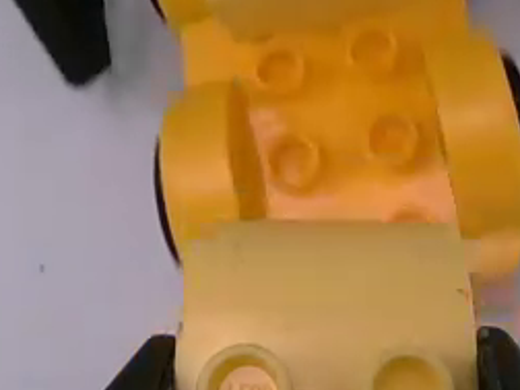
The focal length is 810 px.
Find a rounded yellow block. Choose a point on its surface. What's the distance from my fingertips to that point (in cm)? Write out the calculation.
Where the fingertips would meet: at (324, 380), depth ≈ 9.5 cm
Rounded yellow block: at (213, 178), depth ≈ 12.3 cm
Ahead = object depth - fingertip depth = 12.3 - 9.5 = 2.8 cm
Right of the fingertips ≈ -1.7 cm
Down from the fingertips ≈ -2.1 cm
Total distance = √(ahead² + right² + down²) = √(2.8² + (-1.7)² + (-2.1)²) = 3.9 cm
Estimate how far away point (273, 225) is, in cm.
9.8
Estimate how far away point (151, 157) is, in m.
0.161
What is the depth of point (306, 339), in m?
0.085
